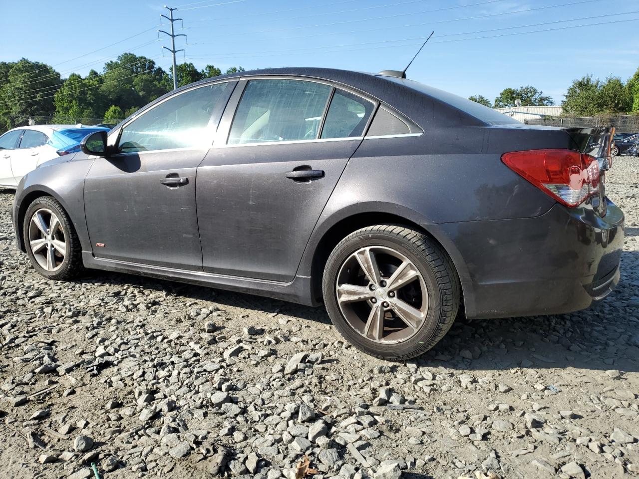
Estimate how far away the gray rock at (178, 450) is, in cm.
210.2
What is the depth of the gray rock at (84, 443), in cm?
213.9
